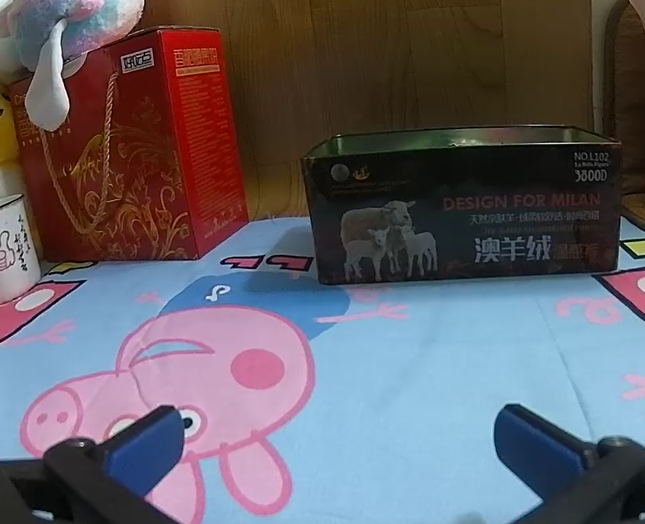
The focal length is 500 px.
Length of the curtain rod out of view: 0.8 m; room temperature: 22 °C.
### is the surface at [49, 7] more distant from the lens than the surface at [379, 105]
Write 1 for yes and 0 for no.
0

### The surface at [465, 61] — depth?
roughly 0.417 m

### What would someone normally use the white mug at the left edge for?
It is normally used for holding drinks.

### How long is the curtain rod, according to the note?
0.8 m

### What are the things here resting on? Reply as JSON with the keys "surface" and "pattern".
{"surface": "light blue cloth", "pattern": "pink cartoon pigs"}

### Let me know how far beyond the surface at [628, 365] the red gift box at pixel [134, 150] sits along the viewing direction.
roughly 0.192 m

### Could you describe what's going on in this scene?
A red box with a rope handle and a dark open-topped tin printed with sheep stand on a light blue cloth covered in pink cartoon pigs. Part of a fluffy pastel toy and a white mug show at the left, with a wooden panel behind. Two gripper fingers with blue pads reach in from the bottom corners.

